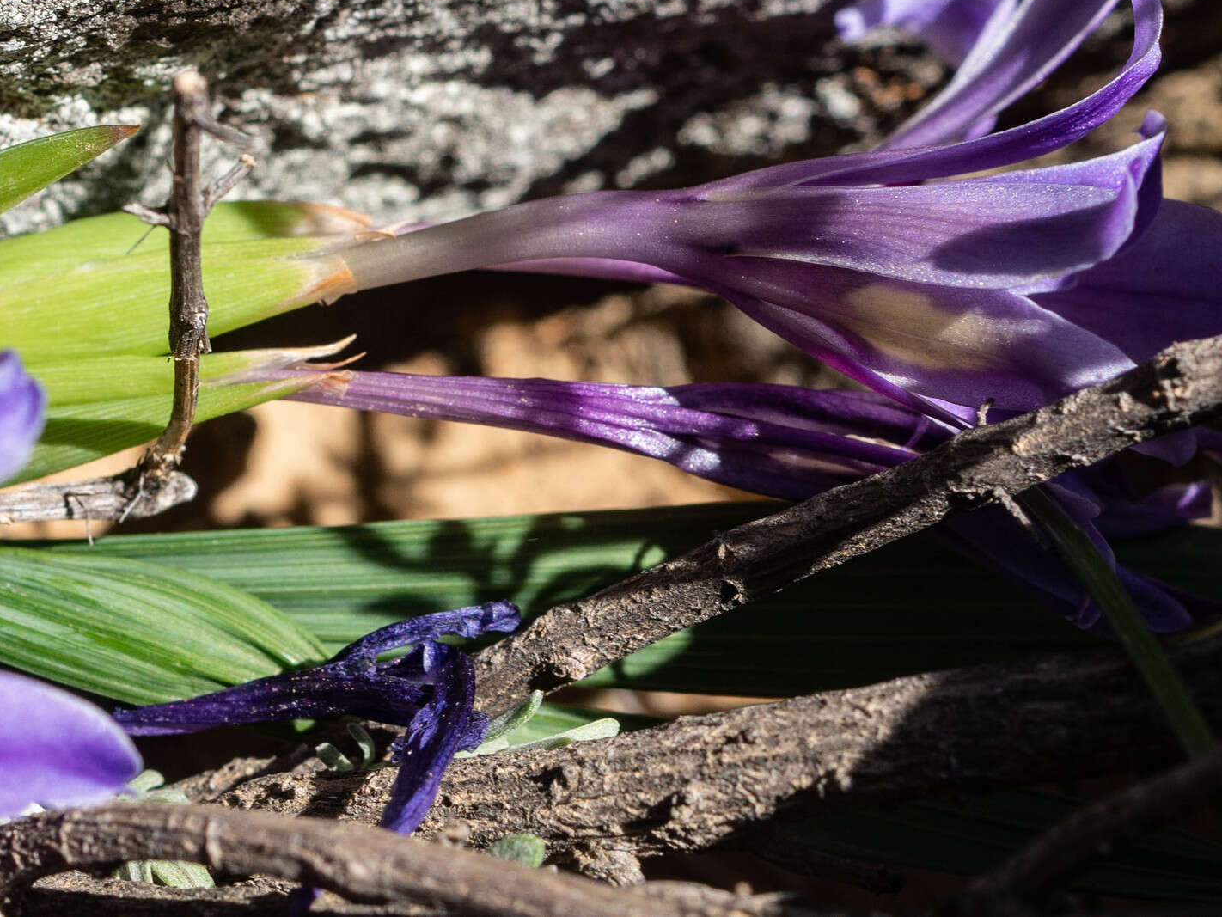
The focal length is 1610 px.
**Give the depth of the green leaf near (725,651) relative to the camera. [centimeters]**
Around 10.1 cm.

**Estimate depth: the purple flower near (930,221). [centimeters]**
I'd say 8.6 cm.

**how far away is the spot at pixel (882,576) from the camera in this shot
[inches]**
Depth: 4.0 in.

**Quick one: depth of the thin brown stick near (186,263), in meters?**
Roughly 0.078 m.

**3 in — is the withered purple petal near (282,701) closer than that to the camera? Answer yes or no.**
no

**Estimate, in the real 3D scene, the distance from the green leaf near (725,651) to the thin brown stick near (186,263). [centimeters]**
Just about 4.4 cm.

